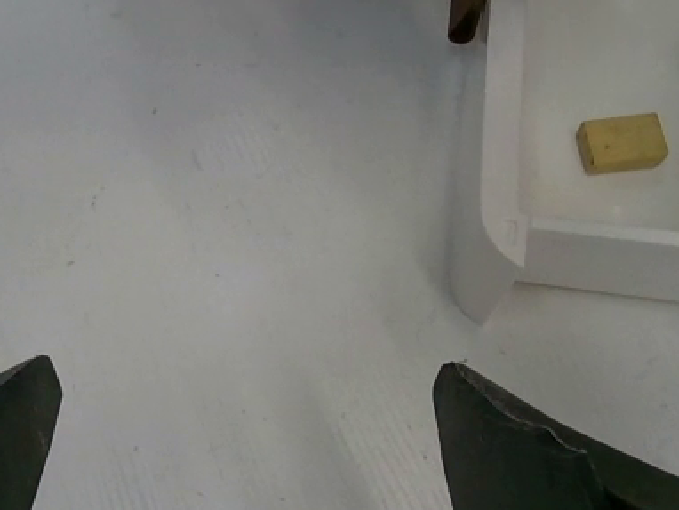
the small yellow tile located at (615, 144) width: 2.4cm
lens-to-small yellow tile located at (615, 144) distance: 30.7cm
